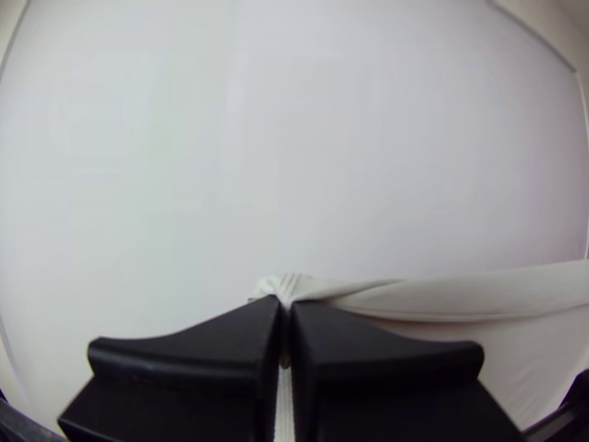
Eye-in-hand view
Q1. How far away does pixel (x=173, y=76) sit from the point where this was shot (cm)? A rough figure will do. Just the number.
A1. 41

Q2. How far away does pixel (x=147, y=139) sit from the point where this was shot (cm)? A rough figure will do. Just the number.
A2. 42

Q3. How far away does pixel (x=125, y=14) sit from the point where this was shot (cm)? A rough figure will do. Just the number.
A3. 37

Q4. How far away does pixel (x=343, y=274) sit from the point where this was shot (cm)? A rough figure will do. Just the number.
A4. 48

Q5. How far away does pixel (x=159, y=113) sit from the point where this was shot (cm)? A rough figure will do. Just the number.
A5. 42

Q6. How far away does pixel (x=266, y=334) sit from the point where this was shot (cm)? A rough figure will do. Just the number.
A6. 6

